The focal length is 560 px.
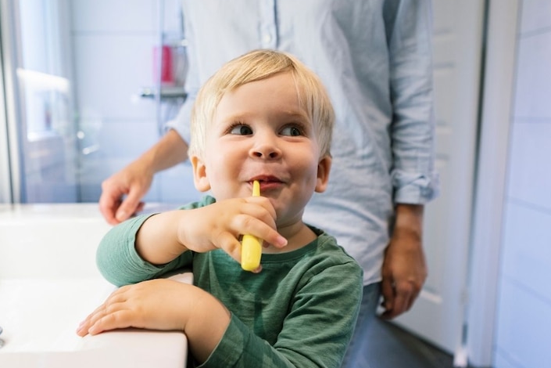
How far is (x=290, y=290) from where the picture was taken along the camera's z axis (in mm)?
617

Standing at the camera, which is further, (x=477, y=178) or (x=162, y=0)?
(x=477, y=178)

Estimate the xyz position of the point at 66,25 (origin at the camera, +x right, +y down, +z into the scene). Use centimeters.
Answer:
(-52, -39, 136)

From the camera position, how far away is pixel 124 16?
1.41 meters

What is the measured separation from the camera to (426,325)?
237cm

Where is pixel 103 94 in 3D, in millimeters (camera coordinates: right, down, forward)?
(-448, -233, 1442)

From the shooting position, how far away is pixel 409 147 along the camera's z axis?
0.92 metres

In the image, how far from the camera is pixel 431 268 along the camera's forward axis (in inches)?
92.8

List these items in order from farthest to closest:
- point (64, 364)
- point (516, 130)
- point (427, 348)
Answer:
point (427, 348), point (516, 130), point (64, 364)

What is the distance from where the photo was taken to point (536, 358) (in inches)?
71.7

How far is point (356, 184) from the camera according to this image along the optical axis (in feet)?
2.83

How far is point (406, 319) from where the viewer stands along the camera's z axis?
8.08ft

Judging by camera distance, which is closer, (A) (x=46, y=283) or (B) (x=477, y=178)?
(A) (x=46, y=283)

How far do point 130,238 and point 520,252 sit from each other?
1615 millimetres

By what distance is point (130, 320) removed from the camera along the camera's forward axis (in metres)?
0.50

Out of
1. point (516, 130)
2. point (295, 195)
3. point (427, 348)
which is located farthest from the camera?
point (427, 348)

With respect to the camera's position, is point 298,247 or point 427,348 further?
point 427,348

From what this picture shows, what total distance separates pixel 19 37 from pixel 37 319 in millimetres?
703

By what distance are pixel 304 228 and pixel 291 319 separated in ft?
0.45

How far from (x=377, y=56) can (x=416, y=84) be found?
78 mm

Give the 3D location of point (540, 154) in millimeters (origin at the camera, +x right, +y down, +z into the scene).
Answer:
(826, -91, 1789)

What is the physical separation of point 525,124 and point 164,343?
1707mm

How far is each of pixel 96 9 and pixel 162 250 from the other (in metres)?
0.95
